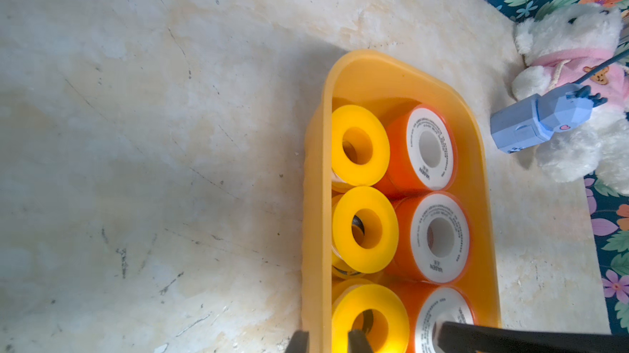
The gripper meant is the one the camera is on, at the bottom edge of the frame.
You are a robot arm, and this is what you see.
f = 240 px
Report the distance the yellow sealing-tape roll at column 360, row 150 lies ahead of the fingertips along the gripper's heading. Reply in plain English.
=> It's 4.9 in.
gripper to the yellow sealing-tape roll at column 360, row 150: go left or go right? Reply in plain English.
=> Right for the yellow sealing-tape roll at column 360, row 150.
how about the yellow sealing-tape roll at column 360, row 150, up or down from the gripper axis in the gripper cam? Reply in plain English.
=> Shift up, then it points at the yellow sealing-tape roll at column 360, row 150.
